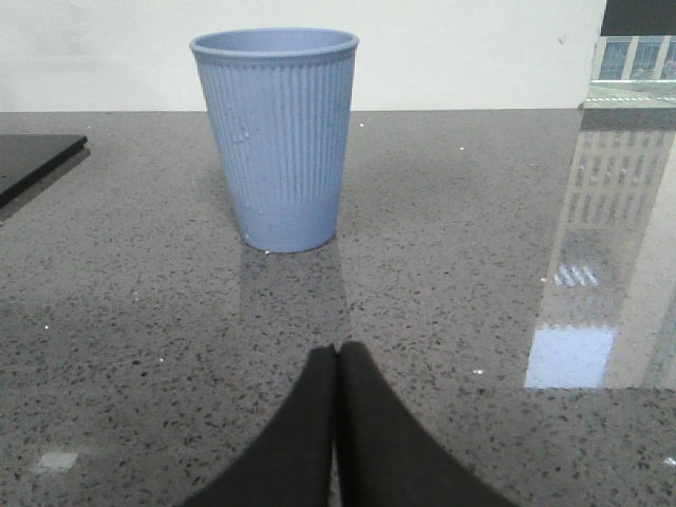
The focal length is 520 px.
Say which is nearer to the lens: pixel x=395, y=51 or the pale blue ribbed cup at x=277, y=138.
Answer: the pale blue ribbed cup at x=277, y=138
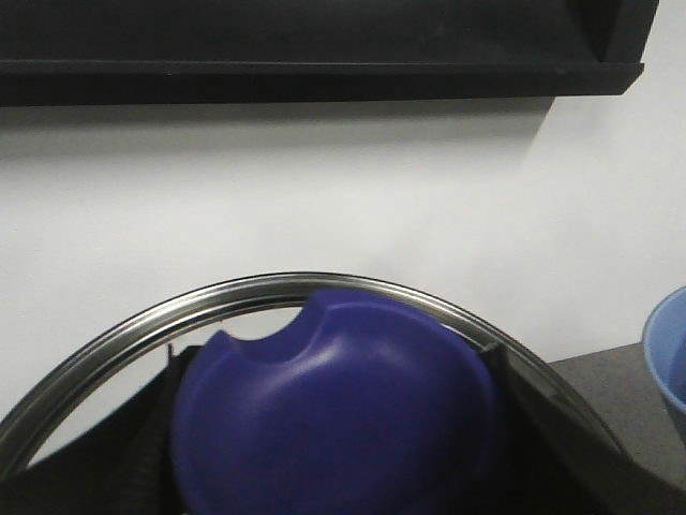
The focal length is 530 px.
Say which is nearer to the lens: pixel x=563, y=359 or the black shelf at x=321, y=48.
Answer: the black shelf at x=321, y=48
